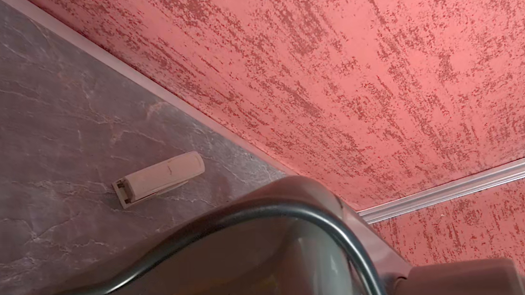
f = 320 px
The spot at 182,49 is 2.2 inches above the countertop.
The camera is 12.5 inches above the countertop.
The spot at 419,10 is 12.3 inches above the countertop.
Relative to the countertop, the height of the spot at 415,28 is 11.9 inches.
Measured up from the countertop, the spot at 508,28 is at 15.5 inches.
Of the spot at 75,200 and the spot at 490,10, the spot at 75,200 is lower.
